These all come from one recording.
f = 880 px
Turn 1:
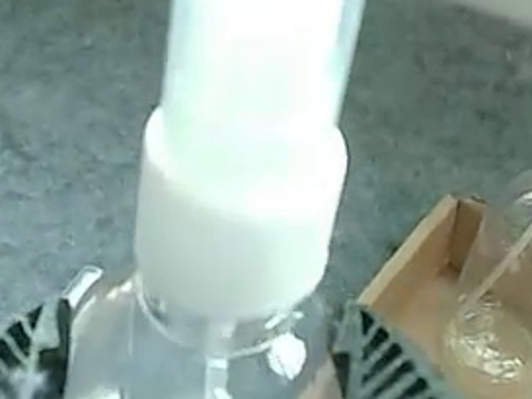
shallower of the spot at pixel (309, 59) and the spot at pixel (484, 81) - the spot at pixel (309, 59)
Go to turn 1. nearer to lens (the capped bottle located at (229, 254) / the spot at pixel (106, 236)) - the capped bottle located at (229, 254)
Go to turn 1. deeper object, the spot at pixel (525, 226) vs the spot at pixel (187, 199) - the spot at pixel (525, 226)
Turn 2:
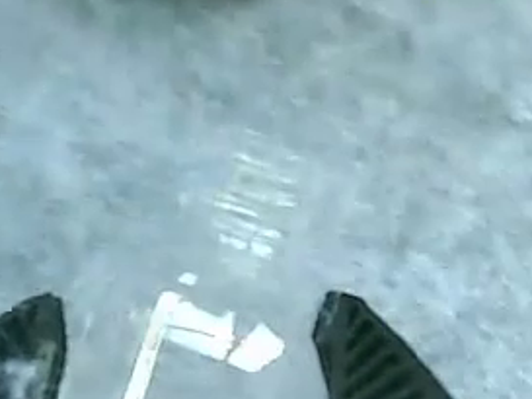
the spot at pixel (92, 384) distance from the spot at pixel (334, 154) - 6.9 centimeters
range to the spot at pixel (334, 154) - 18.0 centimeters
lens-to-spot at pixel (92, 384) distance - 18.3 centimeters
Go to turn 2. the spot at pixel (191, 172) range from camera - 17.6 centimeters
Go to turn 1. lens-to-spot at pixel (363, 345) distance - 11.2 centimeters
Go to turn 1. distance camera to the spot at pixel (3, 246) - 36.3 centimeters
